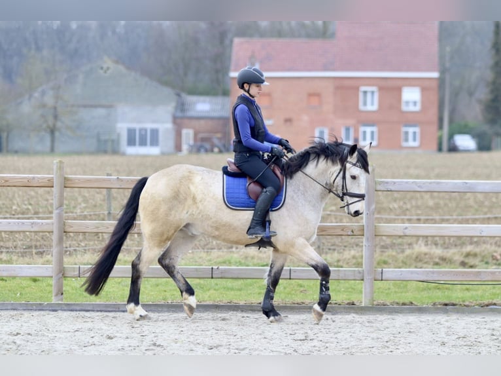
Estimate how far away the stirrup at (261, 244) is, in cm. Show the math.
Edge pixels: (244, 246), (273, 243)
True size ≈ 29.9 cm
Size in pixels = sqrt((273 - 244)^2 + (246 - 243)^2) = 29 px
Focal length ≈ 1380 px
Distance = focal length * true size / size in pixels = 1380 * 29.9 / 29 = 1422.8 cm
